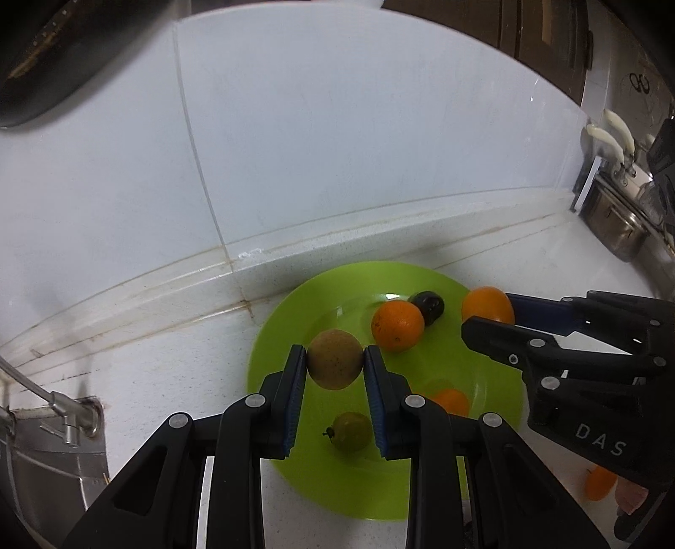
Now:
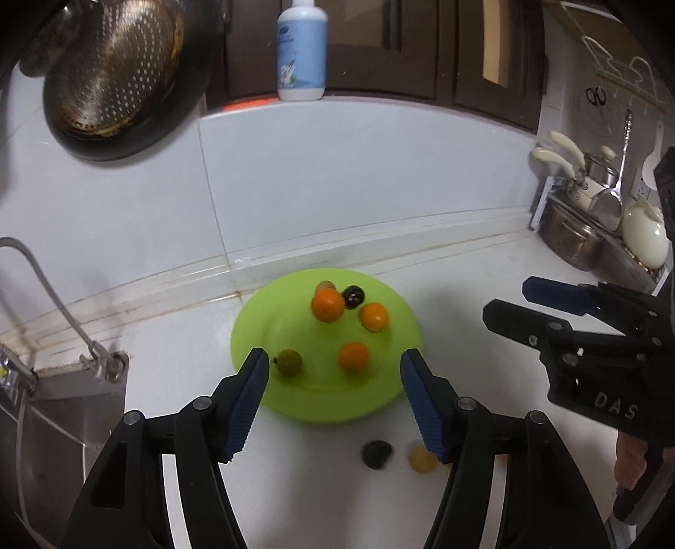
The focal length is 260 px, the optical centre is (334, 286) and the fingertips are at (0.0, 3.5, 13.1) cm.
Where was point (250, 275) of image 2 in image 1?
[263, 276]
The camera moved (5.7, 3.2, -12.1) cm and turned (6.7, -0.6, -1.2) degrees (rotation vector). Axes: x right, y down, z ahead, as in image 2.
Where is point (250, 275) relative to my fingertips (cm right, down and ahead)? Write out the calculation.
Match in image 1: (263, 276)
Lens distortion: small
With the camera's turn undone = (263, 276) rotated by (-6.7, 0.6, 1.2) degrees = (266, 305)
Shift in y = 305 - 275 = 30 px
Pixels from centre = 305 - 286 = 19 px
Depth = (focal length * move down - pixels from centre * move ahead) / shift = (260 * 3.2 - 19 * (-12.1)) / 30 = (832 - (-229.9)) / 30 = 1061.9 / 30 = 35.4 cm
Right of the camera: about -11.8 cm
Down from the camera: about -1.5 cm
From the fingertips = (right, down, depth) - fingertips = (-11.8, -1.5, 35.4) - (0.0, 3.5, 13.1) = (-11.8, -5.0, 22.3) cm
Between the fingers? no
